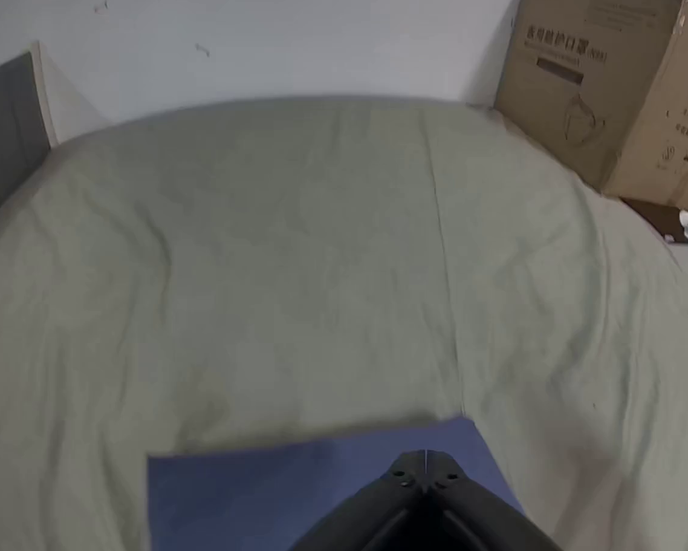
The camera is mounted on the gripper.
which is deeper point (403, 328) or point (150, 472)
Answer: Point (403, 328)
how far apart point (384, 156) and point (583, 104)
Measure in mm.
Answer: Roughly 490 millimetres
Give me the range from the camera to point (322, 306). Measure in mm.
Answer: Roughly 328 millimetres
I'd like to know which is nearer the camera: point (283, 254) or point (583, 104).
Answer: Point (283, 254)
